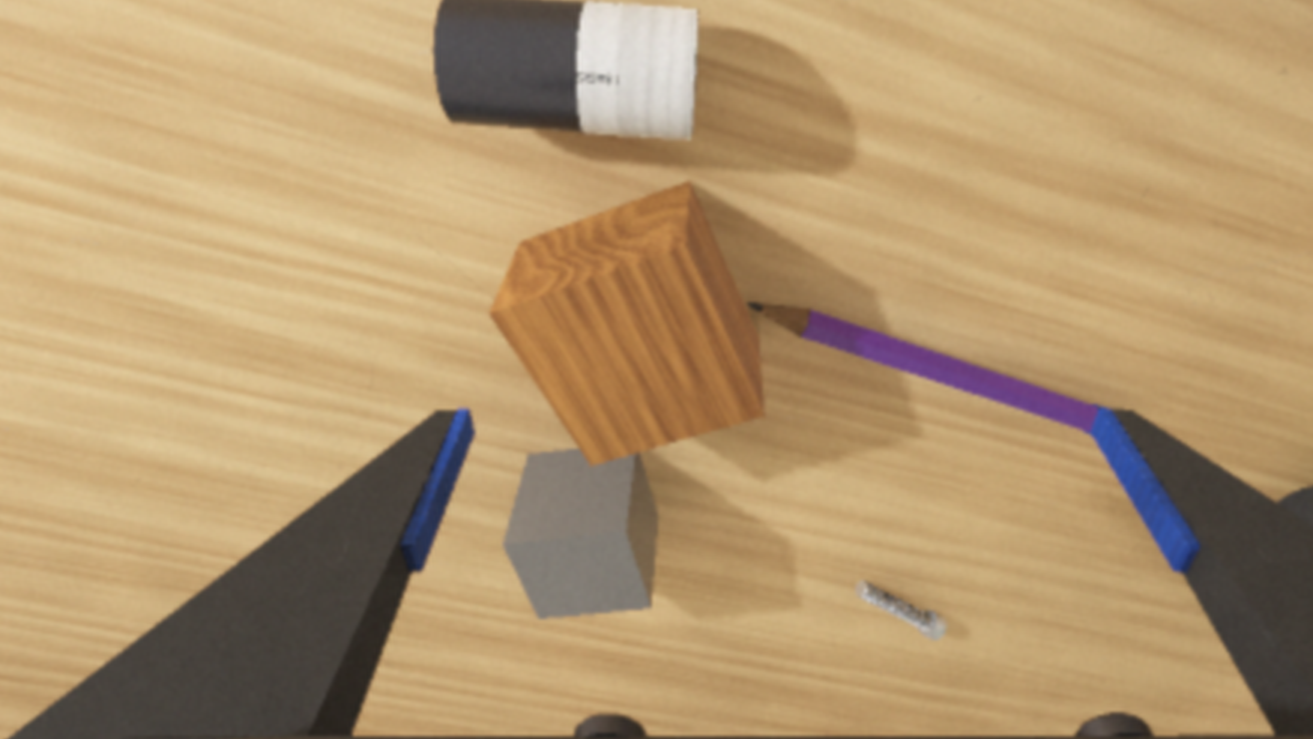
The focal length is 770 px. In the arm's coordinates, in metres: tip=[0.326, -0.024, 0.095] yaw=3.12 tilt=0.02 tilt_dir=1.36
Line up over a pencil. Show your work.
Pencil: at (931, 366)
Spot straight below the gripper: (756, 163)
Offset right in the picture ~ 0.049 m
Offset up in the picture ~ -0.055 m
Picture right, in the arm's axes = (cos(yaw), sin(yaw)) = (cos(3.12), sin(3.12)) = (-1.000, 0.022)
Picture up, in the arm's axes = (-sin(yaw), cos(yaw)) = (-0.022, -1.000)
Move = offset right * picture right + offset up * picture up = 0.049 * (-1.000, 0.022) + (-0.055) * (-0.022, -1.000) = (-0.048, 0.056) m
Target = tip + move = (0.326, -0.024) + (-0.048, 0.056) = (0.278, 0.032) m
Distance to move = sqrt((-0.048)**2 + 0.056**2) = 0.074 m
Lined up before the move (within 0.02 m)? 0.074 >= 0.02, so no
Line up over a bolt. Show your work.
Bolt: at (904, 608)
Spot straight below the gripper: (756, 163)
Offset right in the picture ~ 0.058 m
Offset up in the picture ~ -0.167 m
Picture right, in the arm's axes = (cos(yaw), sin(yaw)) = (cos(3.12), sin(3.12)) = (-1.000, 0.022)
Picture up, in the arm's axes = (-sin(yaw), cos(yaw)) = (-0.022, -1.000)
Move = offset right * picture right + offset up * picture up = 0.058 * (-1.000, 0.022) + (-0.167) * (-0.022, -1.000) = (-0.054, 0.168) m
Target = tip + move = (0.326, -0.024) + (-0.054, 0.168) = (0.272, 0.144) m
Distance to move = sqrt((-0.054)**2 + 0.168**2) = 0.176 m
Lined up before the move (within 0.02 m)? 0.176 >= 0.02, so no
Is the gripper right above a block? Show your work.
Block: at (632, 327)
Spot straight below the gripper: (756, 163)
Offset right in the picture ~ -0.028 m
Offset up in the picture ~ -0.026 m
Picture right, in the arm's axes = (cos(yaw), sin(yaw)) = (cos(3.12), sin(3.12)) = (-1.000, 0.022)
Picture up, in the arm's axes = (-sin(yaw), cos(yaw)) = (-0.022, -1.000)
Move = offset right * picture right + offset up * picture up = -0.028 * (-1.000, 0.022) + (-0.026) * (-0.022, -1.000) = (0.029, 0.025) m
Target = tip + move = (0.326, -0.024) + (0.029, 0.025) = (0.355, 0.001) m
Distance to move = sqrt(0.029**2 + 0.025**2) = 0.038 m
Lined up (within 0.02 m)? 0.038 >= 0.02, so no
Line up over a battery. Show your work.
Battery: at (566, 64)
Spot straight below the gripper: (756, 163)
Offset right in the picture ~ -0.039 m
Offset up in the picture ~ 0.031 m
Picture right, in the arm's axes = (cos(yaw), sin(yaw)) = (cos(3.12), sin(3.12)) = (-1.000, 0.022)
Picture up, in the arm's axes = (-sin(yaw), cos(yaw)) = (-0.022, -1.000)
Move = offset right * picture right + offset up * picture up = -0.039 * (-1.000, 0.022) + 0.031 * (-0.022, -1.000) = (0.038, -0.032) m
Target = tip + move = (0.326, -0.024) + (0.038, -0.032) = (0.364, -0.056) m
Distance to move = sqrt(0.038**2 + (-0.032)**2) = 0.050 m
Lined up before the move (within 0.02 m)? 0.050 >= 0.02, so no
